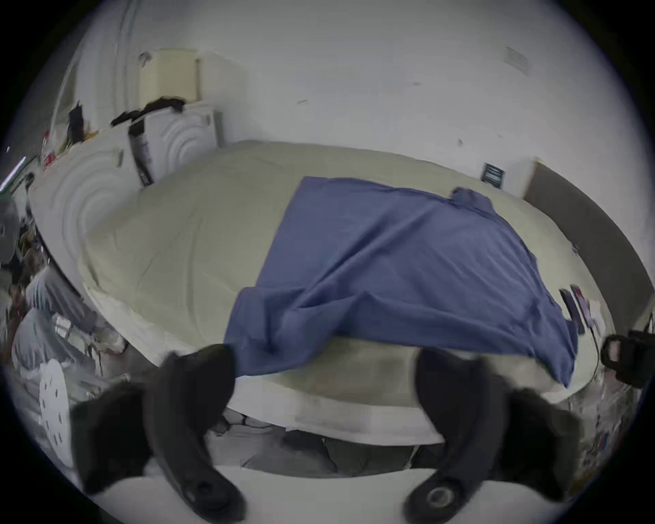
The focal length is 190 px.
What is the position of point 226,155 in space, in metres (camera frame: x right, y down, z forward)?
(-0.486, -0.516, 0.752)

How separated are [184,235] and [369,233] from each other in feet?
1.15

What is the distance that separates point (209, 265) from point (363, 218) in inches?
10.88

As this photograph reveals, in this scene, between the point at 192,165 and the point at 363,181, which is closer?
the point at 363,181

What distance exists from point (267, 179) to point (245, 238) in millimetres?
269

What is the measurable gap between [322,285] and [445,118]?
4.023ft

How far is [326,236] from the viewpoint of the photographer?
0.31 m

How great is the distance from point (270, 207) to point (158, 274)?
0.831ft

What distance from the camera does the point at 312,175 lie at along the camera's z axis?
530 mm

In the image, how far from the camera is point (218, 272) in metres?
0.25

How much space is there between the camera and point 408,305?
0.679 feet

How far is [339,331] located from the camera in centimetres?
20.0

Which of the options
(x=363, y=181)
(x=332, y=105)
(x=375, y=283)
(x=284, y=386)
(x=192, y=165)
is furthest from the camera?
(x=332, y=105)

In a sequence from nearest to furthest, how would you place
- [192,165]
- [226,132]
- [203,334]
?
1. [203,334]
2. [192,165]
3. [226,132]

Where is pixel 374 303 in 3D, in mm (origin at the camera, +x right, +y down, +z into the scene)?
(53, 46, 211)

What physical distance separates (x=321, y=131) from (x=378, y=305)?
1168 millimetres

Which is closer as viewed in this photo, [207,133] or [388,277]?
[388,277]

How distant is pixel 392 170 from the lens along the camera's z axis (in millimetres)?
654

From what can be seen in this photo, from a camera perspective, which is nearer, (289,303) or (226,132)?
(289,303)

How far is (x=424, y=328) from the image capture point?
19.4cm

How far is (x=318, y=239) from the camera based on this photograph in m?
0.30

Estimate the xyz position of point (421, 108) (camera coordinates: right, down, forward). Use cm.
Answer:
(52.9, -87.4, 77.9)

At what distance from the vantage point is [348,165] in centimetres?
64.4
